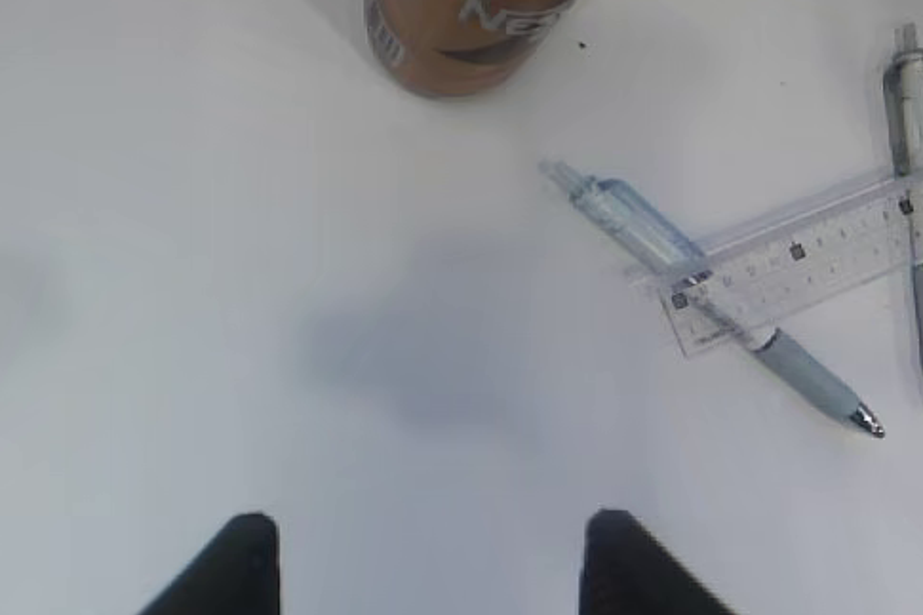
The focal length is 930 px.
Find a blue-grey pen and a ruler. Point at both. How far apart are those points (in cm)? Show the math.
Blue-grey pen: pixel (608, 202), depth ≈ 31.6 cm
Ruler: pixel (798, 257), depth ≈ 32.9 cm
Difference across the image ≈ 7.1 cm
Depth difference = 32.9 - 31.6 = 1.3 cm
Distance = sqrt(difference across the image^2 + depth difference^2) = sqrt(7.1^2 + 1.3^2) = 7.2 cm
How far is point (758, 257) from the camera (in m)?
0.325
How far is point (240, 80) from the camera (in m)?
0.301
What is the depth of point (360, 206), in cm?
30.4
